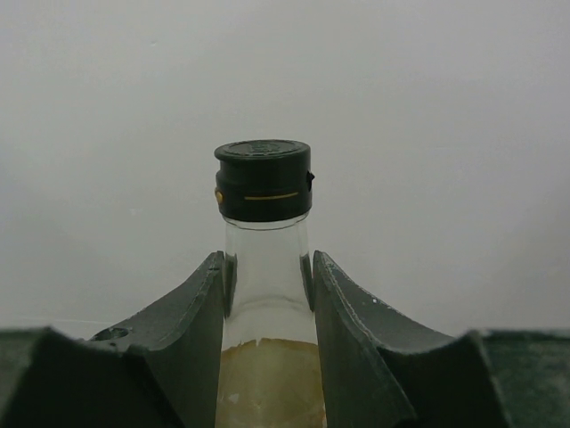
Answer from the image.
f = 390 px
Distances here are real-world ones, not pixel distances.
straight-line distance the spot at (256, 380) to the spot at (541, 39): 0.265m
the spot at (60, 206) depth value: 0.316m
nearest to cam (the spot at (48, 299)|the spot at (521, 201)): The spot at (521, 201)
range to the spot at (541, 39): 0.246m
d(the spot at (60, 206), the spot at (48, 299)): 0.094m
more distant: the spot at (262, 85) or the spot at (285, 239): The spot at (262, 85)
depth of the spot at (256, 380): 0.136m
